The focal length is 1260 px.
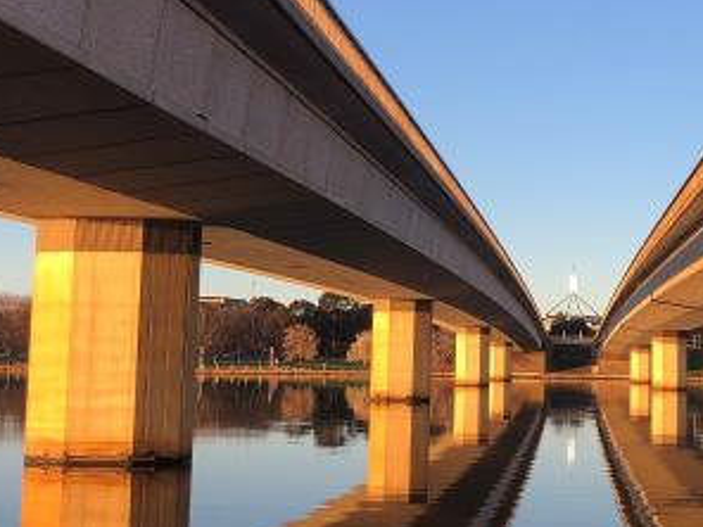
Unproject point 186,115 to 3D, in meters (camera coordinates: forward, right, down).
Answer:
(15.74, -1.97, -1.80)

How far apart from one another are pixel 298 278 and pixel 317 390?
27099 millimetres

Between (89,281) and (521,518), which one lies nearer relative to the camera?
(521,518)

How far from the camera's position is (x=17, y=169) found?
2112 centimetres

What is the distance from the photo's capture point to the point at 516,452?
3099 cm

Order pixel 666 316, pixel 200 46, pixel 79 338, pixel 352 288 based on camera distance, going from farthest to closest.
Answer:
1. pixel 666 316
2. pixel 352 288
3. pixel 79 338
4. pixel 200 46

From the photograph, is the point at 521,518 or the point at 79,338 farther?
the point at 79,338

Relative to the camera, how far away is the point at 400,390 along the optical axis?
189 ft

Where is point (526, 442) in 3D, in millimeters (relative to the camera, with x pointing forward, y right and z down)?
(34296, 4754, 4912)

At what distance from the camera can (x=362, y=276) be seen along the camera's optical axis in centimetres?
4626

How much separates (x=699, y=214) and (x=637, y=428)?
327 inches

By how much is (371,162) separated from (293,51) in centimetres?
950

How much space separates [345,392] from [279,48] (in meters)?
55.5

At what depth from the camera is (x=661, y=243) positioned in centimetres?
4904

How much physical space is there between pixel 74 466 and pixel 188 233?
5114 millimetres

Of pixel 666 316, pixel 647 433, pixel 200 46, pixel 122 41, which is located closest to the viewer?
pixel 122 41

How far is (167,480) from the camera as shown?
22994 mm

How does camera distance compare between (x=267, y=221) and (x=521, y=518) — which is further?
(x=267, y=221)

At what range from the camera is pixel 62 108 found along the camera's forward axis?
1484cm

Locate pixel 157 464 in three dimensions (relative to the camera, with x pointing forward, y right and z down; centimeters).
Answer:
(2556, -372, 392)

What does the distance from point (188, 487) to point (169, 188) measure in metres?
5.07

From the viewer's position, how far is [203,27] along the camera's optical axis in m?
16.0

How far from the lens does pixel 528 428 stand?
134 ft
